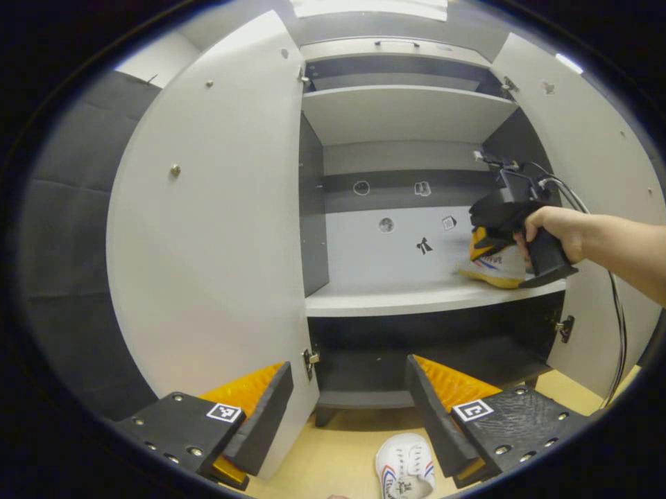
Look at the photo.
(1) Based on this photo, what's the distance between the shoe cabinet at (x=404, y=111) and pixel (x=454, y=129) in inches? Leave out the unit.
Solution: 7.6
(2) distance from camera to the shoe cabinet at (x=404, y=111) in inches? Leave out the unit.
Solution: 18.6
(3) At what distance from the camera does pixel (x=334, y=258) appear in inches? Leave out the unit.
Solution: 25.3
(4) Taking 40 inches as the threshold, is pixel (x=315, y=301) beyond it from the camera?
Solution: No
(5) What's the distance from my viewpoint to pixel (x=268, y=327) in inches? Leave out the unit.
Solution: 9.3
